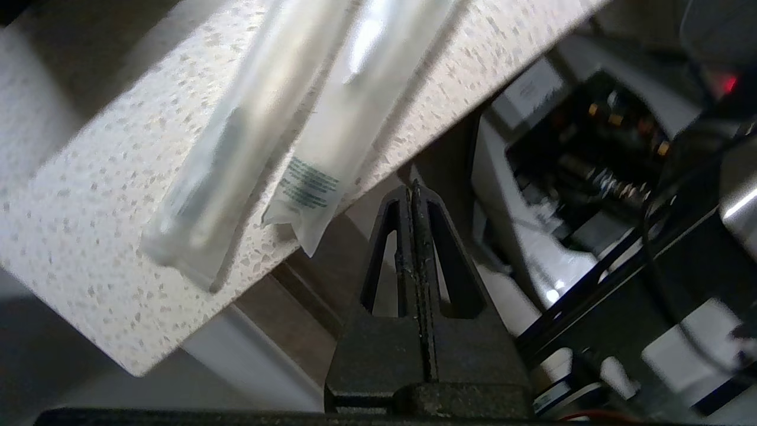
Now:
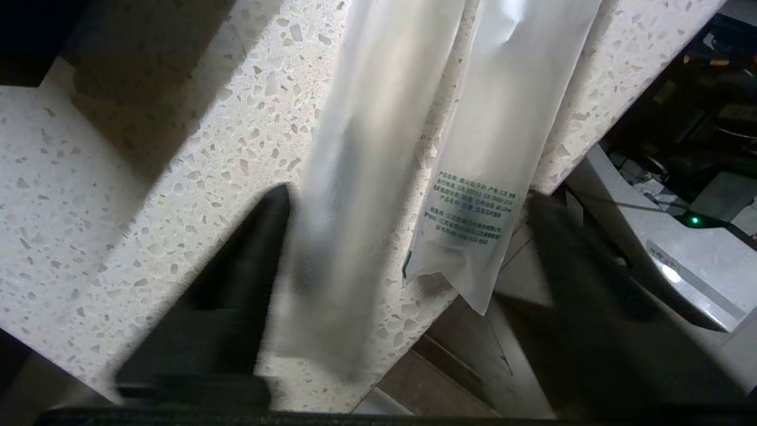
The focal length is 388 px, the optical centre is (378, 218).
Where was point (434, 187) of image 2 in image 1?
[287, 165]
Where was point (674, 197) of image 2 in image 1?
[561, 222]
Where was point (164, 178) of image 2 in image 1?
[98, 118]
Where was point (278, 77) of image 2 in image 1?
[198, 66]
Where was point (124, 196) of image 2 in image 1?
[61, 125]
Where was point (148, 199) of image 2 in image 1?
[82, 131]
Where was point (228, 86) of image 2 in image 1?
[159, 64]
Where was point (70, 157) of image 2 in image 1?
[19, 86]
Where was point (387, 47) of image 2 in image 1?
[276, 65]
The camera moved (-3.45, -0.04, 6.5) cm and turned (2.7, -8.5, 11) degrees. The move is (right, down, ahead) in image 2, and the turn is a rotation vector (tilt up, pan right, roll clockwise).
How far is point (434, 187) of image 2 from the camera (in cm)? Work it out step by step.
Match in image 1: (287, 165)
Lens distortion: small
Corrected for the turn = (287, 165) rotated by (-2.7, 8.5, -11) degrees = (340, 197)
Shift in x = 340 - 434 = -94 px
Pixels from centre = 340 - 378 = -38 px
Depth = (focal length × move right - pixels from centre × move ahead) / shift = (388 × (-3.45) - (-38) × 6.5) / (-94) = (-1338.6 - (-247)) / (-94) = -1091.6 / (-94) = 11.6 cm
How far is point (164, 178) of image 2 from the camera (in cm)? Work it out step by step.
Match in image 1: (98, 118)
Lens distortion: small
Corrected for the turn = (98, 118) rotated by (-2.7, 8.5, -11) degrees = (169, 190)
Shift in y = 190 - 178 = 12 px
Pixels from centre = 190 - 218 = -28 px
Depth = (focal length × move down - pixels from centre × move ahead) / shift = (388 × (-0.04) - (-28) × 6.5) / 12 = (-15.52 - (-182)) / 12 = 166.48 / 12 = 13.9 cm
